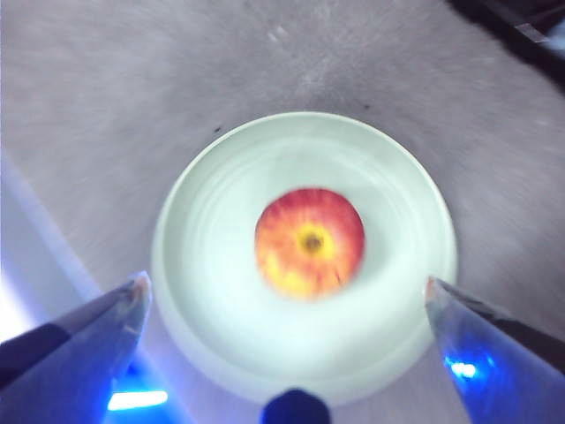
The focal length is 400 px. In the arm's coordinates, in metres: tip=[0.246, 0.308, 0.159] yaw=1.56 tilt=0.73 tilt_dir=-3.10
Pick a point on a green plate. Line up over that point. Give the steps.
Green plate: at (261, 344)
Going straight down, the gripper lands at: (296, 323)
Error right in the picture ≈ -0.024 m
Error up in the picture ≈ -0.013 m
Picture right, in the arm's axes = (cos(yaw), sin(yaw)) = (cos(1.56), sin(1.56)) = (0.011, 1.000)
Picture up, in the arm's axes = (-sin(yaw), cos(yaw)) = (-1.000, 0.011)
Move = error right * picture right + error up * picture up = -0.024 * (0.011, 1.000) + (-0.013) * (-1.000, 0.011) = (0.013, -0.024) m
Target = tip + move = (0.246, 0.308) + (0.013, -0.024) = (0.259, 0.284) m
Distance to move = sqrt(0.013^2 + (-0.024)^2) = 0.027 m
Lined up before moving (within 0.02 m)? 0.027 >= 0.02, so no
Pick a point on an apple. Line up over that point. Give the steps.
Apple: at (309, 231)
Going straight down, the gripper lands at: (296, 323)
Error right in the picture ≈ 0.008 m
Error up in the picture ≈ 0.044 m
Picture right, in the arm's axes = (cos(yaw), sin(yaw)) = (cos(1.56), sin(1.56)) = (0.011, 1.000)
Picture up, in the arm's axes = (-sin(yaw), cos(yaw)) = (-1.000, 0.011)
Move = error right * picture right + error up * picture up = 0.008 * (0.011, 1.000) + 0.044 * (-1.000, 0.011) = (-0.044, 0.008) m
Target = tip + move = (0.246, 0.308) + (-0.044, 0.008) = (0.202, 0.316) m
Distance to move = sqrt((-0.044)^2 + 0.008^2) = 0.045 m
Lined up before moving (within 0.02 m)? 0.045 >= 0.02, so no
